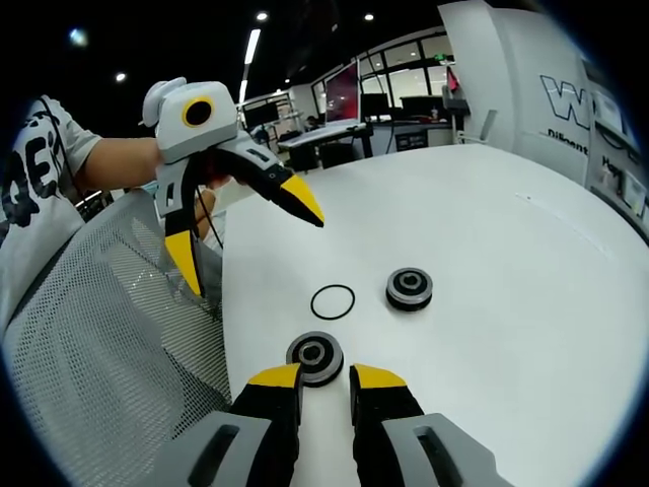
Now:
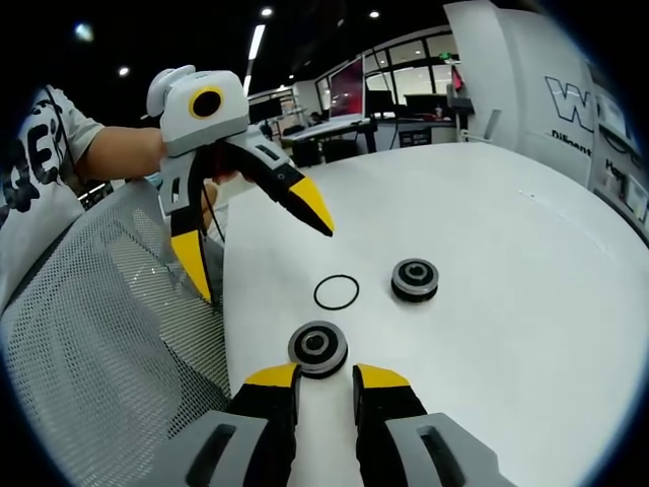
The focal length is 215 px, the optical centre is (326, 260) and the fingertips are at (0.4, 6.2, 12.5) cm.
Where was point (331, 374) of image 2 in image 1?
[328, 382]
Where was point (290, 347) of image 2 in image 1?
[288, 356]
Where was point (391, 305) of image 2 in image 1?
[387, 314]
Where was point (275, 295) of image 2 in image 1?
[272, 302]
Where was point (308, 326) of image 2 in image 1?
[305, 336]
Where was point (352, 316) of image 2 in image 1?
[348, 325]
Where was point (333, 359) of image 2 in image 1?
[329, 368]
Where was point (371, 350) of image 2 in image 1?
[367, 358]
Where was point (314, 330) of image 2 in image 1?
[311, 340]
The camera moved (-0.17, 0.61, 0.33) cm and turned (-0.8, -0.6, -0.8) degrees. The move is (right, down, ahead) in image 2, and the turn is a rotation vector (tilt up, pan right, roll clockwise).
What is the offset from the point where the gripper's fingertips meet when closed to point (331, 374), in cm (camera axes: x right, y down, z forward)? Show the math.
Match in image 1: (328, 382)
Lens distortion: too large to triangulate
Depth by eye ≈ 13.5 cm
Right of the camera ≈ 0.4 cm
Down from the camera ≈ 7.9 cm
Offset = (right, down, depth) − fingertips = (0.4, 7.9, 13.5) − (0.4, 6.2, 12.5) = (0.0, 1.7, 1.0) cm
Would the fingertips close on that exact spot? maybe
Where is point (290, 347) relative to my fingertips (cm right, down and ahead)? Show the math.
Match in image 1: (288, 356)
Lens distortion: small
Without the rotation = (288, 356) rotated by (0.8, 0.6, 0.8) degrees = (289, 352)
Shift in y = 352 − 347 = 5 px, too small to triangulate
Depth by eye ≈ 14.6 cm
Right of the camera ≈ -2.6 cm
Down from the camera ≈ 6.3 cm
Offset = (right, down, depth) − fingertips = (-2.6, 6.3, 14.6) − (0.4, 6.2, 12.5) = (-3.0, 0.1, 2.1) cm
Would the fingertips close on that exact spot? no
